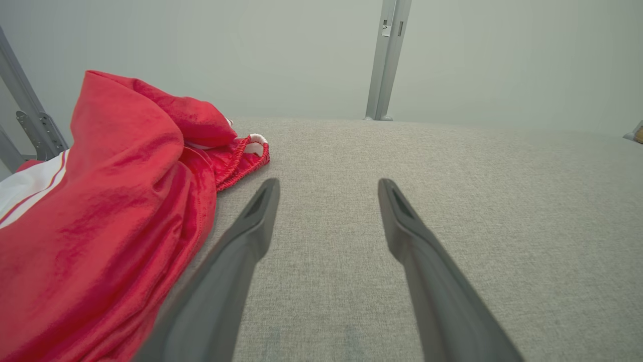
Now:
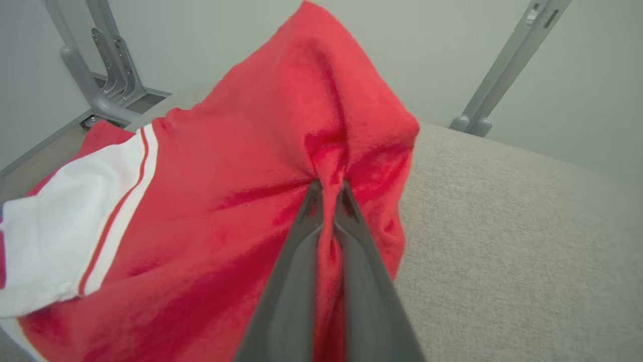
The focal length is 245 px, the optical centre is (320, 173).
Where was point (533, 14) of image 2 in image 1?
[386, 28]
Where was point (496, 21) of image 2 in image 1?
[361, 39]
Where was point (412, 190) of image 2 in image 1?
[292, 155]
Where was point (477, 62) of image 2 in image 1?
[360, 72]
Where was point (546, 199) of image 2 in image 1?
[401, 142]
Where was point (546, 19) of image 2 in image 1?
[397, 30]
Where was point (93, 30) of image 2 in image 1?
[18, 113]
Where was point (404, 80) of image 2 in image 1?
[310, 98]
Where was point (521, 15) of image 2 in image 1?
[377, 31]
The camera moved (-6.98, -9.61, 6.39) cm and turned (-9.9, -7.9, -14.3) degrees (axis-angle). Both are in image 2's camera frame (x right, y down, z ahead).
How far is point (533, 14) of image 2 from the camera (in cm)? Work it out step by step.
Same point in image 1: (386, 28)
Lens distortion: too large to triangulate
Estimated depth ≈ 44.9 cm
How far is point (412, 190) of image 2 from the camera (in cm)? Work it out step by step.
Same point in image 1: (292, 155)
Lens distortion: small
Without the rotation = (292, 155) rotated by (9.9, 7.9, 14.3) degrees = (336, 110)
Parallax in y = 110 - 190 = -80 px
Pixels from centre = 110 - 173 = -63 px
Depth = (focal length × move down - pixels from centre × move ahead) / parallax = (245 × (-9.61) - (-63) × 6.39) / (-80) = (-2354.45 - (-402.57)) / (-80) = -1951.88 / (-80) = 24.4 cm
